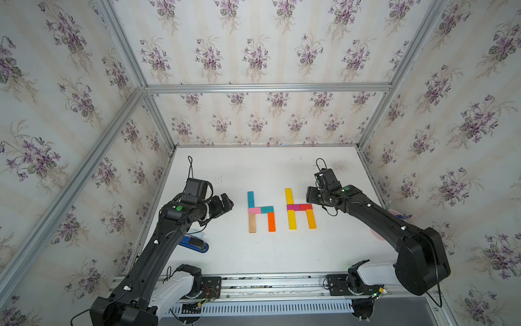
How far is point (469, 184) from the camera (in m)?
0.654
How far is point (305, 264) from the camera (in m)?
0.805
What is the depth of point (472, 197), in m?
0.657
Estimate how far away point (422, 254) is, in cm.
41.9
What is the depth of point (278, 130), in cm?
119.7
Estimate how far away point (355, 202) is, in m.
0.568
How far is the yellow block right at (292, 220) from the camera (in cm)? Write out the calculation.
Edges: (292, 209), (292, 230)
Real size ≈ 10.0 cm
Size in pixels = 230 − 209 = 21 px
Focal length ≈ 200 px
Depth = focal length × real size / size in pixels = 200 × 10.0 / 21 = 95.2 cm
